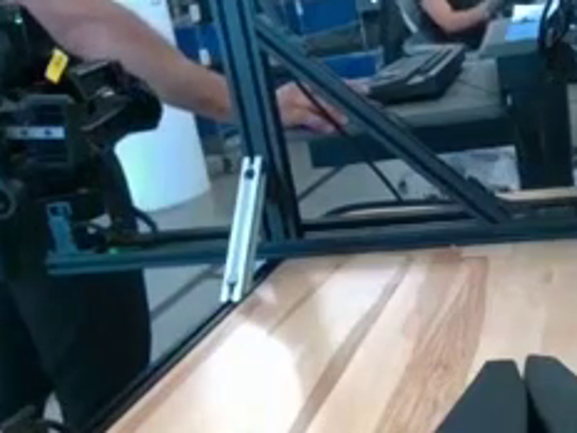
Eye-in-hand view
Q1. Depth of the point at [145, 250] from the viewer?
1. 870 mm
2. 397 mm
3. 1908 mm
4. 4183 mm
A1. 1

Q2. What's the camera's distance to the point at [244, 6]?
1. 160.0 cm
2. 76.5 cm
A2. 2

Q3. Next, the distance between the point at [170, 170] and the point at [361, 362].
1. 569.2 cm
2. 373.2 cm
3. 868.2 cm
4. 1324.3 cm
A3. 2

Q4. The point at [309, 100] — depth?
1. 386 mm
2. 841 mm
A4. 2

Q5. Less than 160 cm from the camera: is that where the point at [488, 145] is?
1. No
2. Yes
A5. 2

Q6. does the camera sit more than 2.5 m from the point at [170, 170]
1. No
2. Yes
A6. 2

